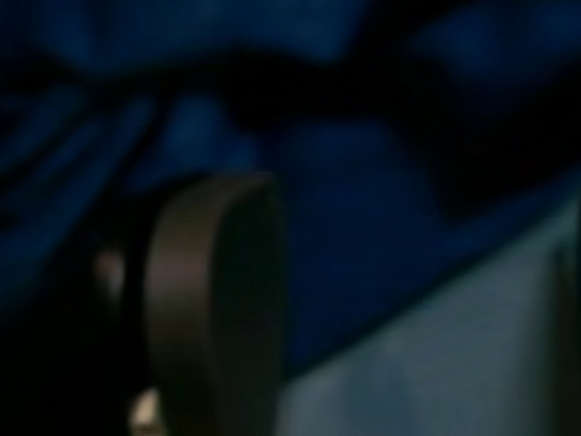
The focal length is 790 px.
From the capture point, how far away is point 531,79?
0.120m

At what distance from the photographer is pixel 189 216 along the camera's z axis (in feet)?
0.289

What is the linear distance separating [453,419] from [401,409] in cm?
1.1

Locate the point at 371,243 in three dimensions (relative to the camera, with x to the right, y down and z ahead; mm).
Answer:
(15, 5, 142)

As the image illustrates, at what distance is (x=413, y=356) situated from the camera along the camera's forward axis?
141 mm

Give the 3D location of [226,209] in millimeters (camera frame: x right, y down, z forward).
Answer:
(-7, -1, 90)

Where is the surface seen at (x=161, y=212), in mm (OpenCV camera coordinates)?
(-13, 0, 90)

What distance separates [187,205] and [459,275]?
62 millimetres

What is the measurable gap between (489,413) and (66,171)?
0.100 meters

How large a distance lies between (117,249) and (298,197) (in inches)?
2.51

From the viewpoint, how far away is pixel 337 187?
0.467 feet

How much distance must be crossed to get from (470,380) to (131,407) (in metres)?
0.069

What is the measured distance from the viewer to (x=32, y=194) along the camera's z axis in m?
0.182

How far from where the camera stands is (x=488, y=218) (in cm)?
13.0

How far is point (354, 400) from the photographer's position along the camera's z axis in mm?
149

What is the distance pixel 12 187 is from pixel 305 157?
7.5 cm

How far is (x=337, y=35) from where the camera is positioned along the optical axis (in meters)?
0.133

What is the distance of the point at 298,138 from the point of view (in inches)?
5.69
